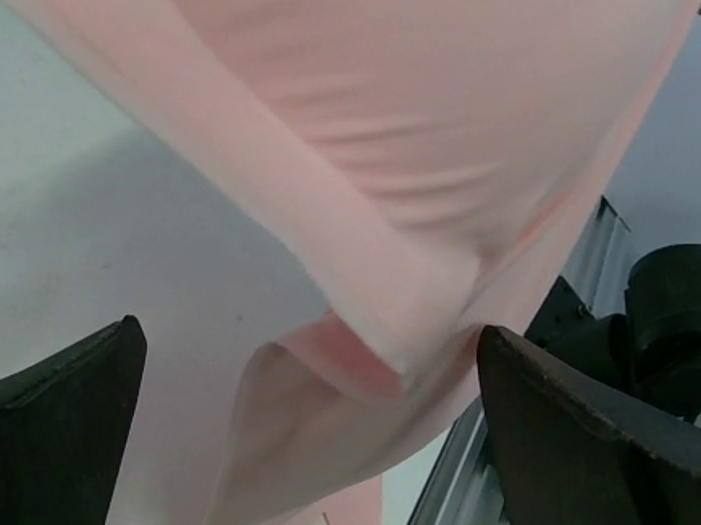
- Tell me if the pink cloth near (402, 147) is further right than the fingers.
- Yep
